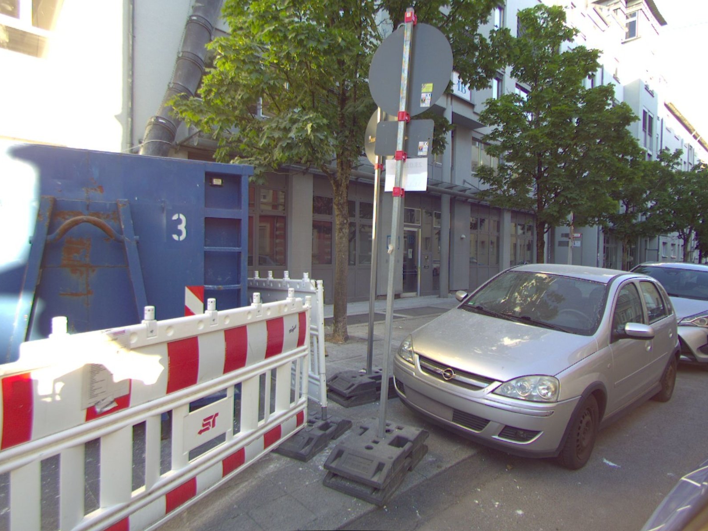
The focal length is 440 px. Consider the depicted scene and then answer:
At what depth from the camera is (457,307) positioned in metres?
4.46

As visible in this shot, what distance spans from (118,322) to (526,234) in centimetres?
2016

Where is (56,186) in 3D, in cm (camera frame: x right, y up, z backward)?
(-207, 53, -301)

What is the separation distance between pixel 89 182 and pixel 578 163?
11.4 metres

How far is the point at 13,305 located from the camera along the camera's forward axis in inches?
113

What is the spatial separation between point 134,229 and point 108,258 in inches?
11.0

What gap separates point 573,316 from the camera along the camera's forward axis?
12.8 feet

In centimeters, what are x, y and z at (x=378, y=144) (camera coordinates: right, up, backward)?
(17, 82, -310)

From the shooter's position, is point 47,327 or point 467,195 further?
point 467,195

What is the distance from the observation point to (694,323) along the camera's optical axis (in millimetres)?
6337

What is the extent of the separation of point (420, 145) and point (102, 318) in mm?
2558

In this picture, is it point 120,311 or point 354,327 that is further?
point 354,327

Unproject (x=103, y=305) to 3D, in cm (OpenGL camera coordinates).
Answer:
(-182, -28, -316)

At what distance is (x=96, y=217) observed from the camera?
288cm

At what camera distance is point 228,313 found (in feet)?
12.2

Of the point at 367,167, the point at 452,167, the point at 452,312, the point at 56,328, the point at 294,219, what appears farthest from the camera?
the point at 452,167

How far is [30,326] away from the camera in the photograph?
2846 mm

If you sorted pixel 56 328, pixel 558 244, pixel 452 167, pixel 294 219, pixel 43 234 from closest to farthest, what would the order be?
pixel 43 234 < pixel 56 328 < pixel 294 219 < pixel 452 167 < pixel 558 244

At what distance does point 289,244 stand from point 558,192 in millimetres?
7166

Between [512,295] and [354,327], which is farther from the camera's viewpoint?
[354,327]

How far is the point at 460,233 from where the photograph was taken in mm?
16611

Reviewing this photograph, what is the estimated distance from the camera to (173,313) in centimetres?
340

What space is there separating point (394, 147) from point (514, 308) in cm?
210
